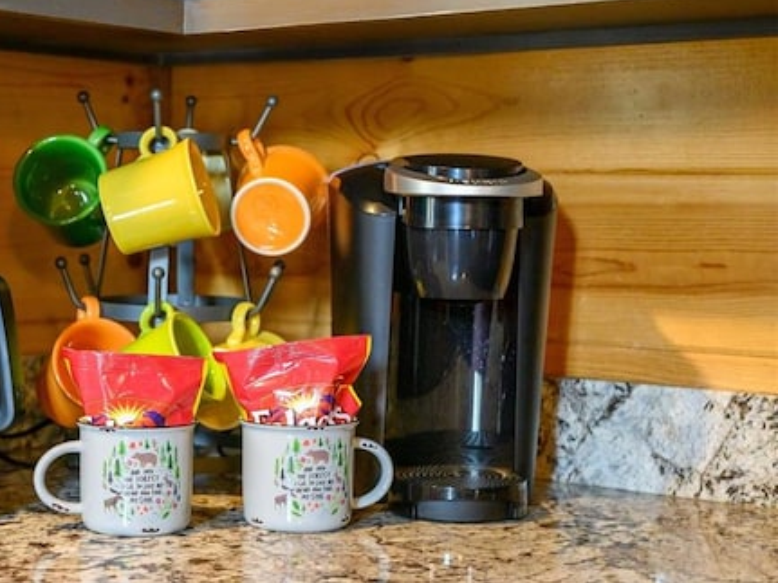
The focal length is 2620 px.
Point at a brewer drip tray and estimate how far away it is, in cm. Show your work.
Pixel: (461, 493)
Endpoints: (394, 490), (527, 495)
Apparent size = √((527 - 394)² + (495 - 490)²) = 133 px
Real size ≈ 11.2 cm
Depth = focal length · real size / apparent size = 2620 · 11.2 / 133 = 220.6 cm
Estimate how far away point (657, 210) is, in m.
2.311
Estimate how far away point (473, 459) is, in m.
2.229
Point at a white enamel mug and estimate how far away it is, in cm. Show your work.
Pixel: (127, 479)
Endpoints: (33, 477), (192, 481)
Apparent size = √((192 - 33)² + (481 - 477)²) = 159 px
Real size ≈ 12.7 cm
Depth = focal length · real size / apparent size = 2620 · 12.7 / 159 = 209.3 cm
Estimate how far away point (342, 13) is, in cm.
222.4
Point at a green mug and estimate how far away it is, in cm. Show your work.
Pixel: (65, 185)
Endpoints: (64, 134), (67, 244)
Apparent size = √((67 - 64)² + (244 - 134)²) = 110 px
Real size ≈ 10.1 cm
Depth = focal length · real size / apparent size = 2620 · 10.1 / 110 = 240.6 cm
